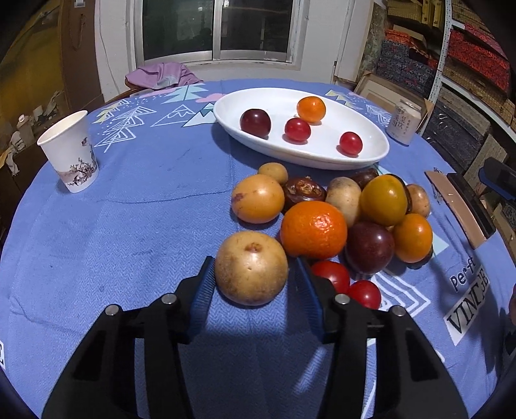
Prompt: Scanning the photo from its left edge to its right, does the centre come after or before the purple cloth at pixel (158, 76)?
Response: after

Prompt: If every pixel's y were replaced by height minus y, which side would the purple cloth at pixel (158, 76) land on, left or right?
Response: left

